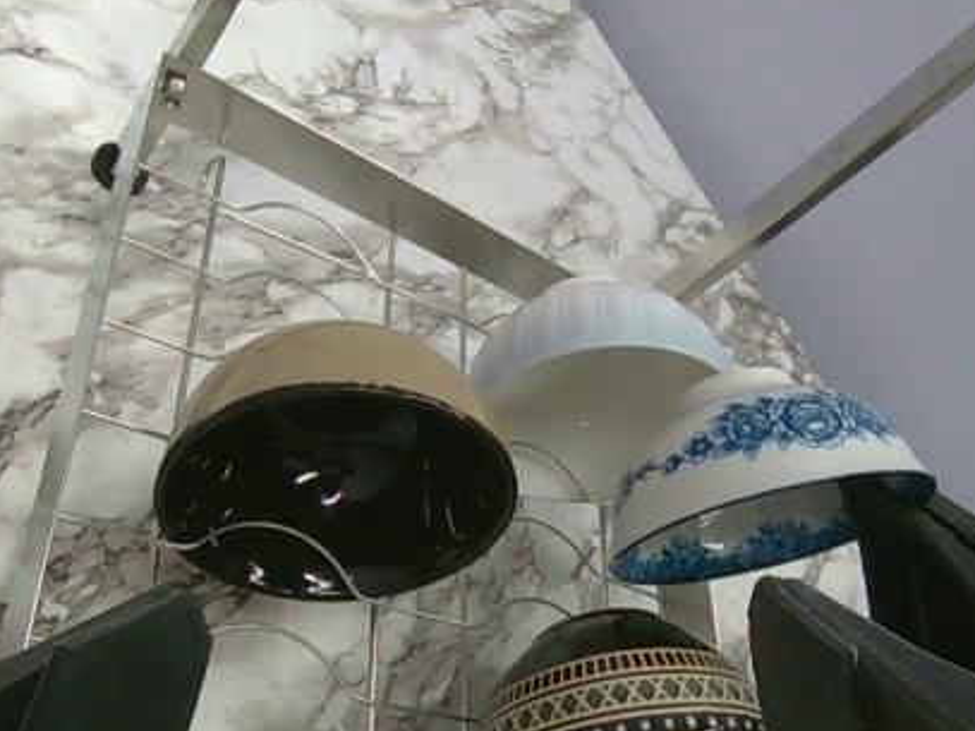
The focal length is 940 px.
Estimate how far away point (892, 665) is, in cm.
10.3
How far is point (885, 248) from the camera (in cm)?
76.6
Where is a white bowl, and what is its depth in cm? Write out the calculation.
Location: (734, 492)
Edges: (616, 507), (890, 429)
Size in the image = sqrt((890 - 616)^2 + (507 - 429)^2) = 285 px
Real size: about 9.4 cm
Depth = focal length * real size / size in the image = 940 * 9.4 / 285 = 31.0 cm
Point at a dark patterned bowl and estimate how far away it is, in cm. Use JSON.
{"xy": [621, 727], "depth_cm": 28.6}
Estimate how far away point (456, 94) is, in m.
0.611
